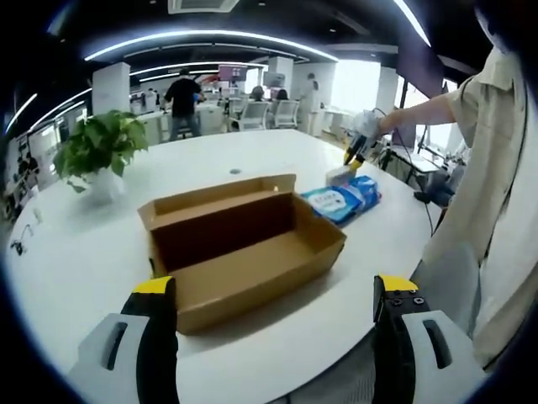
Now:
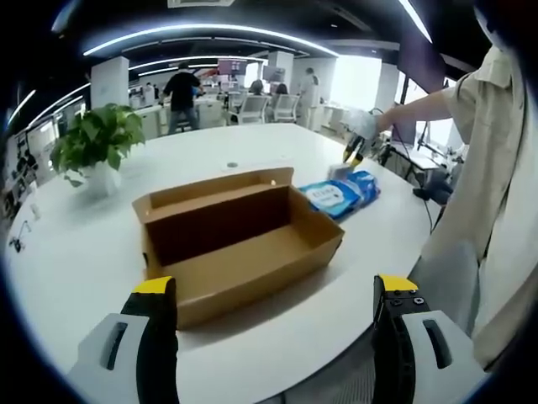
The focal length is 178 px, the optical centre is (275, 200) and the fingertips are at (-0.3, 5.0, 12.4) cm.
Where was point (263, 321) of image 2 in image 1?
[267, 326]
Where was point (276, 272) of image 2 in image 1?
[281, 277]
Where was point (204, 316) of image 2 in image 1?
[211, 320]
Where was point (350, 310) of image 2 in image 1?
[352, 314]
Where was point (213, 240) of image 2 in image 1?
[218, 246]
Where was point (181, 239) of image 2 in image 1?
[187, 245]
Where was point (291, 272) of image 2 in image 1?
[295, 277]
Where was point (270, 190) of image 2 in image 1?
[273, 197]
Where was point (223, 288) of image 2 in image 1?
[229, 293]
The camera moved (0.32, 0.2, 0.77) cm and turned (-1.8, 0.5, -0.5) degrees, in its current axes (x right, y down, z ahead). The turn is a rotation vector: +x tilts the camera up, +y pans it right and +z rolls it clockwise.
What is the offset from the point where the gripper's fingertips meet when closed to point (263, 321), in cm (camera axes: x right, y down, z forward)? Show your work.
Same point in image 1: (267, 326)
Lens distortion: too large to triangulate
Depth ≈ 21.7 cm
Right of the camera ≈ -1.8 cm
Down from the camera ≈ 17.9 cm
From the fingertips = (right, down, depth) − fingertips = (-1.8, 17.9, 21.7) − (-0.3, 5.0, 12.4) = (-1.5, 12.9, 9.3) cm
Between the fingers? no
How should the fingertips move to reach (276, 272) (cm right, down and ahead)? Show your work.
Same point in image 1: (281, 277)
Lens distortion: small
With the camera's turn undone = (281, 277) rotated by (1.8, -0.5, 0.5) degrees = (279, 270)
Disparity in x = 279 − 276 = 3 px, too small to triangulate
Depth ≈ 20.9 cm
Right of the camera ≈ 0.2 cm
Down from the camera ≈ 8.9 cm
From the fingertips = (right, down, depth) − fingertips = (0.2, 8.9, 20.9) − (-0.3, 5.0, 12.4) = (0.5, 3.9, 8.5) cm
Between the fingers? no
